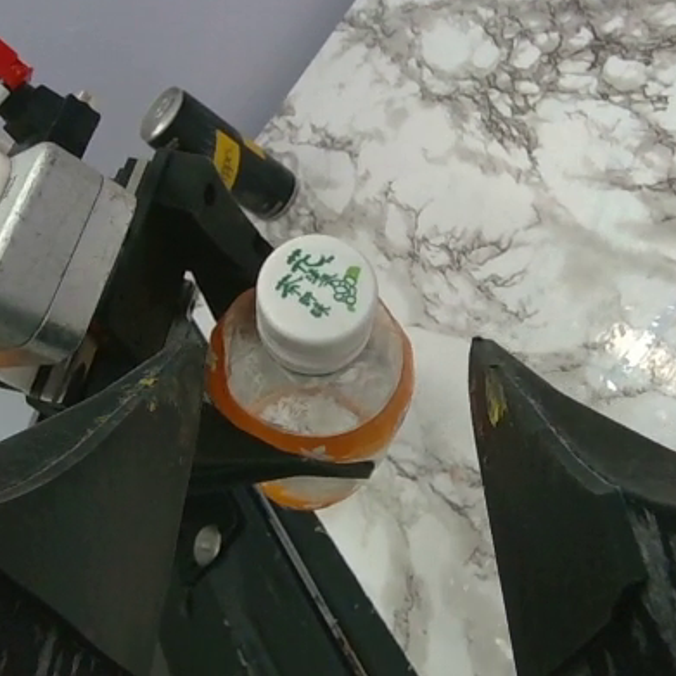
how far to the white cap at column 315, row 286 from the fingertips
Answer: 22 mm
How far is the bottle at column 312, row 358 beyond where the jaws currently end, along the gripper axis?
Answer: 10 mm
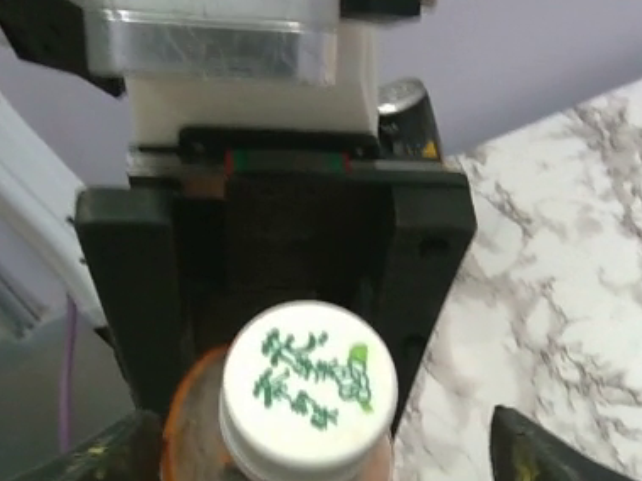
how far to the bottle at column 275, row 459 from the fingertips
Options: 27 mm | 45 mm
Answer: 45 mm
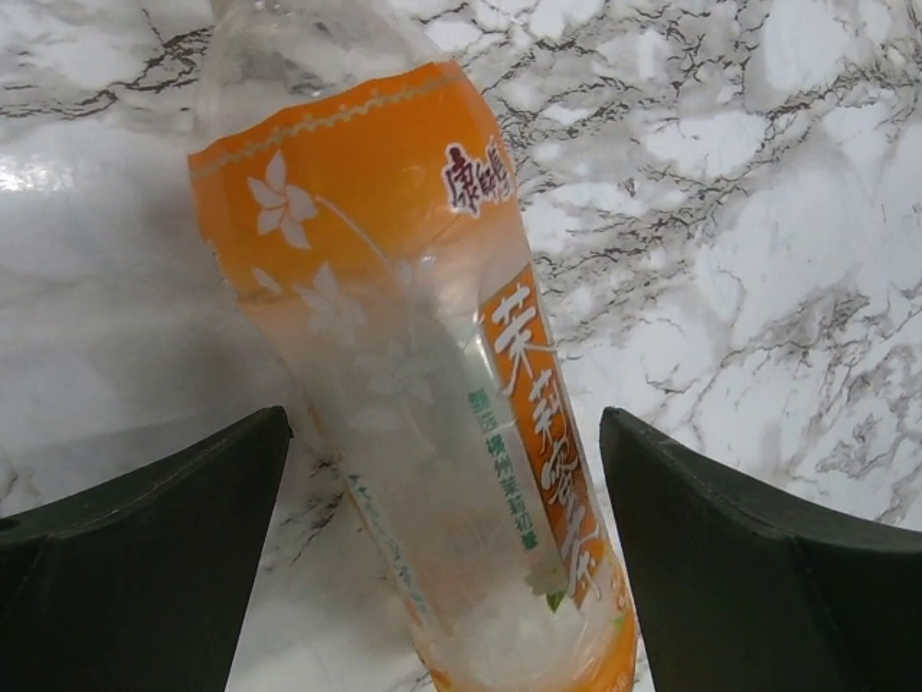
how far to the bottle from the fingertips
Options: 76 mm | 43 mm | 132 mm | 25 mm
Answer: 76 mm
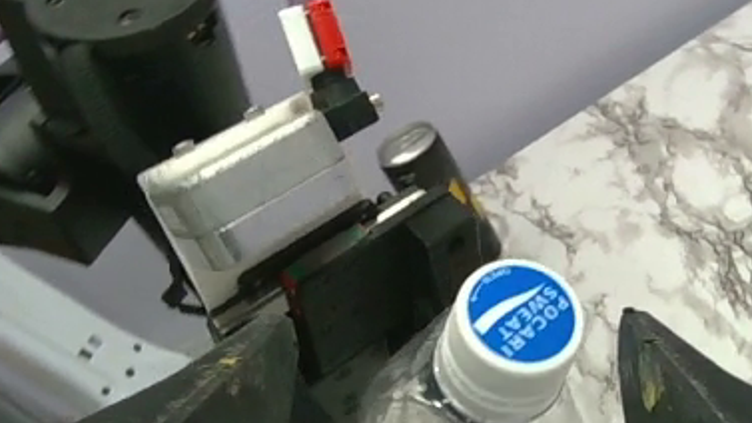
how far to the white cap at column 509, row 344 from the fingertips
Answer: 25 mm
